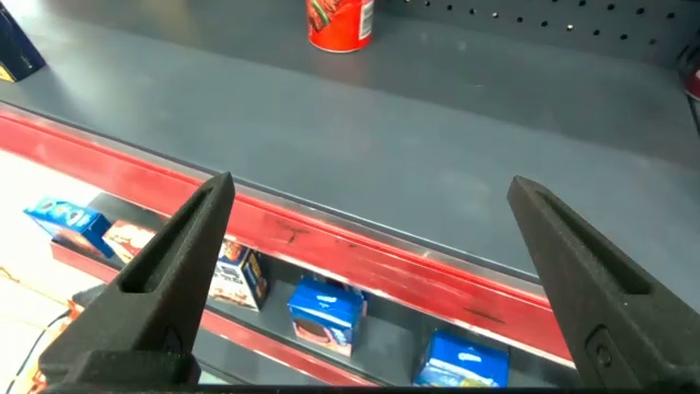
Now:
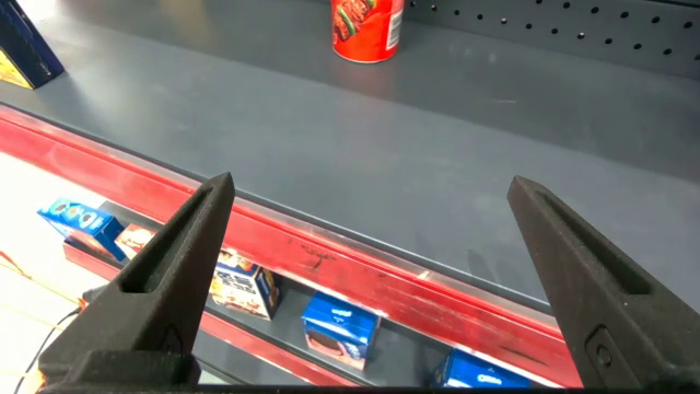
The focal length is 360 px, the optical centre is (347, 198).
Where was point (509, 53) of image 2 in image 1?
[478, 41]
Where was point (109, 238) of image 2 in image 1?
[97, 234]
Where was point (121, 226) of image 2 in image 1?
[109, 222]
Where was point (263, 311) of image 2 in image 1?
[250, 302]
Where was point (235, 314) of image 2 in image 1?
[224, 306]
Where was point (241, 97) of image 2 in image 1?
[220, 87]
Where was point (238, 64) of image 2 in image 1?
[218, 55]
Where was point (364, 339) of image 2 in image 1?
[348, 324]
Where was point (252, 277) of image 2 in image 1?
[238, 267]
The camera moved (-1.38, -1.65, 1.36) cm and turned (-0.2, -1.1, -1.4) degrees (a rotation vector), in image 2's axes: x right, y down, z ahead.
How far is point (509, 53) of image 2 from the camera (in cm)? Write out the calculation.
Match in image 1: (478, 41)
Lens distortion: small
Corrected for the turn = (478, 41) rotated by (0.2, 1.1, 1.4) degrees = (490, 42)
Parallax in x = 490 - 509 = -19 px
Pixels from centre = 490 - 347 = 143 px
Depth = (focal length * move right - pixels from centre * move ahead) / parallax = (360 * (-1.38) - 143 * 1.36) / (-19) = (-496.8 - 194.48) / (-19) = -691.28 / (-19) = 36.4 cm
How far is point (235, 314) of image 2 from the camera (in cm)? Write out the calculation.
Match in image 1: (224, 306)
Lens distortion: small
Corrected for the turn = (224, 306) rotated by (0.2, 1.1, 1.4) degrees = (229, 301)
Parallax in y = 301 - 314 = -13 px
Pixels from centre = 301 - 198 = 103 px
Depth = (focal length * move down - pixels from centre * move ahead) / parallax = (360 * (-1.65) - 103 * 1.36) / (-13) = (-594 - 140.08) / (-13) = -734.08 / (-13) = 56.5 cm
